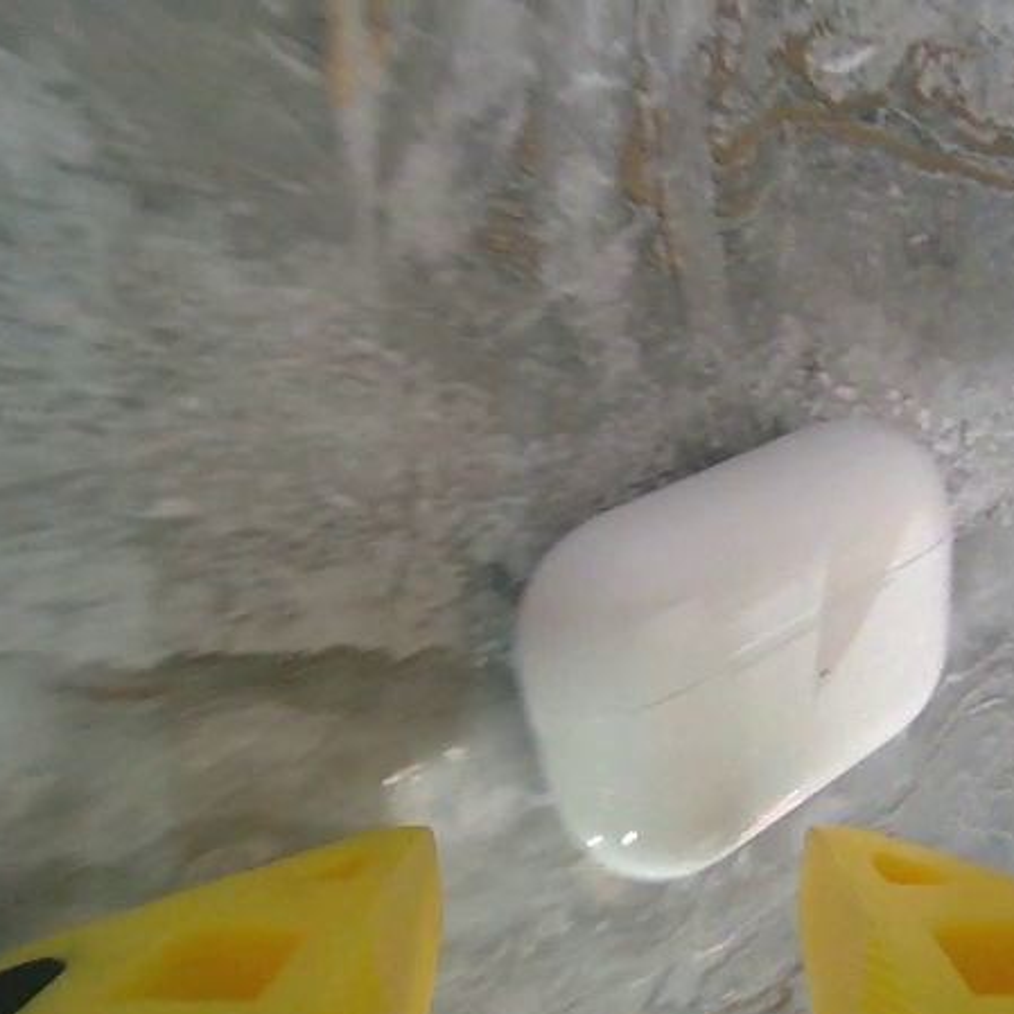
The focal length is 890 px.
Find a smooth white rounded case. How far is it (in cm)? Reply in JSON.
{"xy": [732, 644], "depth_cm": 9.1}
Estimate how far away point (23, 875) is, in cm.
7.9
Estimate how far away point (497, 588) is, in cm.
10.0
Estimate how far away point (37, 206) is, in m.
0.07
